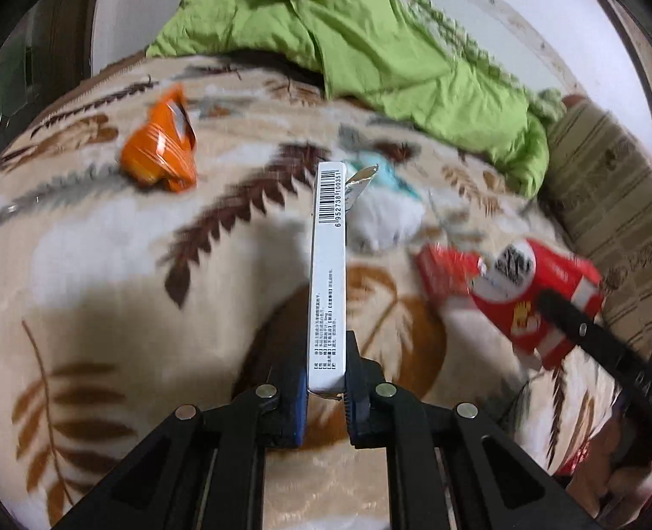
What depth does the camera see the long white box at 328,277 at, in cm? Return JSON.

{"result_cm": 10.3}

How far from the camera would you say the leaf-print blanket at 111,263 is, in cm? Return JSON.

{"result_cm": 12.6}

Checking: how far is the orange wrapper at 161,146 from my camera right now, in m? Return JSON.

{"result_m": 0.150}

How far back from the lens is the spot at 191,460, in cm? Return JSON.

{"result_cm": 4.5}

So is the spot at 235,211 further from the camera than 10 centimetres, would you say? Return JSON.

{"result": true}

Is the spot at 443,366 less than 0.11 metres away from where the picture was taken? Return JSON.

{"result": false}

